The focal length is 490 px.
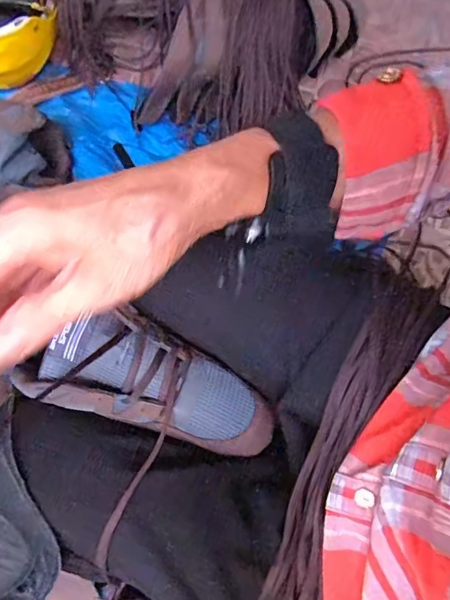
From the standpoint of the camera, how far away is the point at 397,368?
1.252ft

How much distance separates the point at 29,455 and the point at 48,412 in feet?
0.116

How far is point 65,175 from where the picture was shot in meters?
0.820

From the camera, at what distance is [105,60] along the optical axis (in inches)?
34.57

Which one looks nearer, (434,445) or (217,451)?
(434,445)

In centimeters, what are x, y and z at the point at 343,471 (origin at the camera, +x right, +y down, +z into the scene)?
(7.9, 11.6, 32.9)

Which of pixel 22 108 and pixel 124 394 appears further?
pixel 22 108

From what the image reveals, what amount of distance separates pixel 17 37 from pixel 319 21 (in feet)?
1.497

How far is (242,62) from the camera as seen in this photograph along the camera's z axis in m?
0.769

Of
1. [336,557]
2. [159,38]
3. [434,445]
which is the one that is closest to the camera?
[434,445]

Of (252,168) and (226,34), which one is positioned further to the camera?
(226,34)

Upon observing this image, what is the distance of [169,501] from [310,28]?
27.47 inches

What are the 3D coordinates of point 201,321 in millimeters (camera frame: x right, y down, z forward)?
(-21, 20, 417)

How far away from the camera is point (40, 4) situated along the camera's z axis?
774mm

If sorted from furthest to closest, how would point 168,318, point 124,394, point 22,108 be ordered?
1. point 22,108
2. point 168,318
3. point 124,394

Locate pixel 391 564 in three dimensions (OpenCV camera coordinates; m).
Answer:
(0.100, 0.160, 0.292)

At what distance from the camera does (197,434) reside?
1.289 ft

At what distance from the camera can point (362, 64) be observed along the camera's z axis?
92.2 cm

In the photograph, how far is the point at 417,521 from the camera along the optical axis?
271mm

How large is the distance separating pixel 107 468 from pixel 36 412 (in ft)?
0.238

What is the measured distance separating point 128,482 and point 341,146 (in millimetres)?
290

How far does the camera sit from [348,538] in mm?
319
